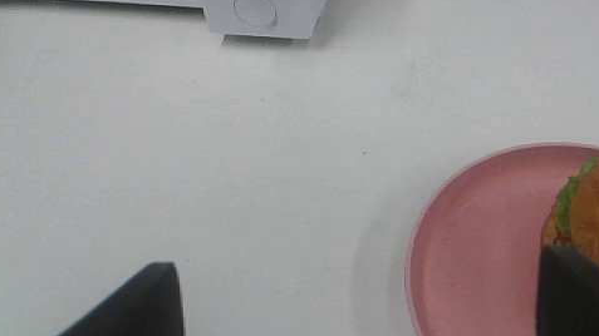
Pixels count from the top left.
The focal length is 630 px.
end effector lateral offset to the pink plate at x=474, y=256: 8 cm right.
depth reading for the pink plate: 40 cm.
